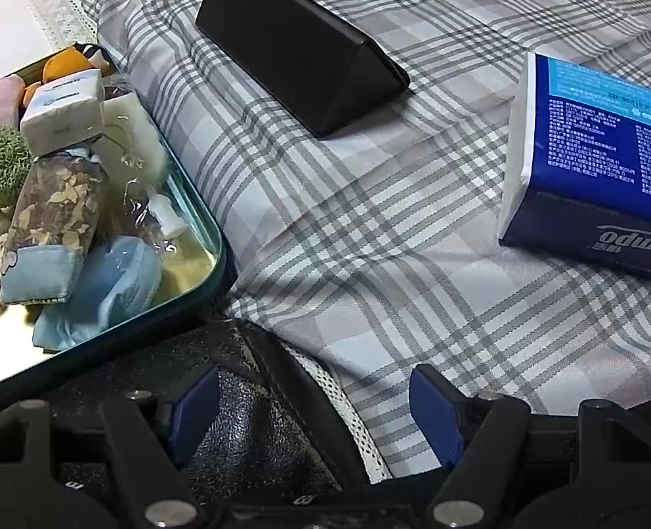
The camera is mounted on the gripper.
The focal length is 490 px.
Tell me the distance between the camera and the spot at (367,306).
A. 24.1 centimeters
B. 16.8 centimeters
A. 24.1 centimeters
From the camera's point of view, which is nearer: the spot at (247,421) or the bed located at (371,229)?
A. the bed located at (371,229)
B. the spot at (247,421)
B. the spot at (247,421)
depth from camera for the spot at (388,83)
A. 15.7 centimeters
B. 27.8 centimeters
B. 27.8 centimeters
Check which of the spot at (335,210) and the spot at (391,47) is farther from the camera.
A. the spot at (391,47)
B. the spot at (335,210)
A. the spot at (391,47)
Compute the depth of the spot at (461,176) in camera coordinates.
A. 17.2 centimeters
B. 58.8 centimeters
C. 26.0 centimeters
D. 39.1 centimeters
C. 26.0 centimeters
